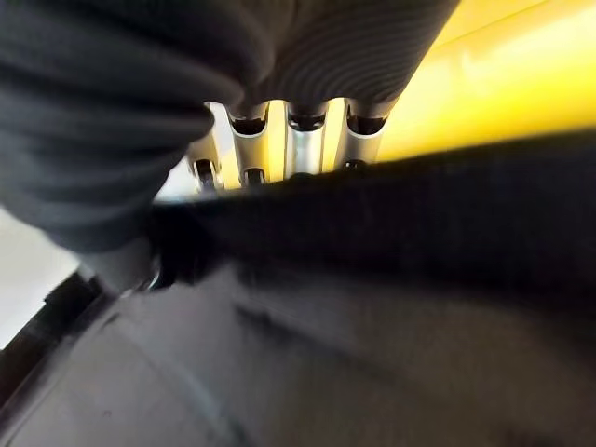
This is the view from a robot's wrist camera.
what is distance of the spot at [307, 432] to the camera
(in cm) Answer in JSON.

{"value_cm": 9.9}

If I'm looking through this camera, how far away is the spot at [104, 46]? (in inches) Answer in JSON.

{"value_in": 1.7}

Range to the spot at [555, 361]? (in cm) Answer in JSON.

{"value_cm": 8.0}

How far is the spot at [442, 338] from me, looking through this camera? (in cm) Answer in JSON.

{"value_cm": 9.4}

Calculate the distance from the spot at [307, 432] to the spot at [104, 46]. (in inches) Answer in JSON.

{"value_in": 4.5}

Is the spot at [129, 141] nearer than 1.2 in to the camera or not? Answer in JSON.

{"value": false}

